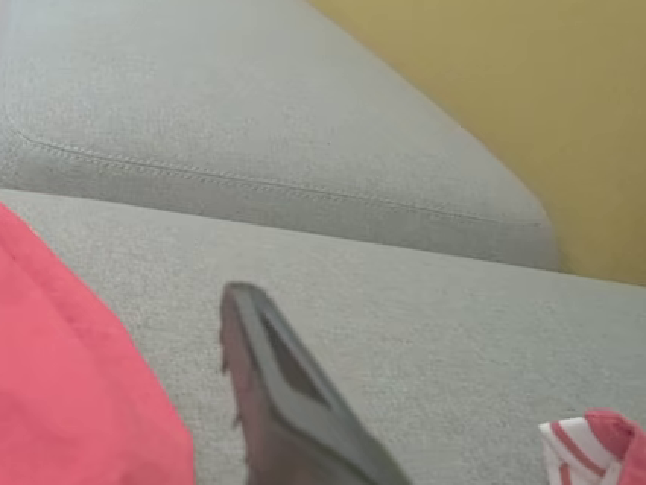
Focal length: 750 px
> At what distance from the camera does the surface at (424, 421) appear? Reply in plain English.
The surface at (424, 421) sits 33.9 cm from the camera.
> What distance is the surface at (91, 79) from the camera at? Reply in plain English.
The surface at (91, 79) lies at roughly 66.9 cm from the camera.
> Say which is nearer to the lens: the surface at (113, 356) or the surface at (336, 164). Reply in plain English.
Of the surface at (113, 356) and the surface at (336, 164), the camera is closer to the surface at (113, 356).
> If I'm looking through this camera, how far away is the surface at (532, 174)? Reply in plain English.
The camera is separated from the surface at (532, 174) by 90.4 cm.
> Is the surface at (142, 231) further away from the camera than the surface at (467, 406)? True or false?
true
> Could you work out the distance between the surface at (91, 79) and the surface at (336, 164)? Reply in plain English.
Straight-line distance, the surface at (91, 79) to the surface at (336, 164): 23.5 cm.
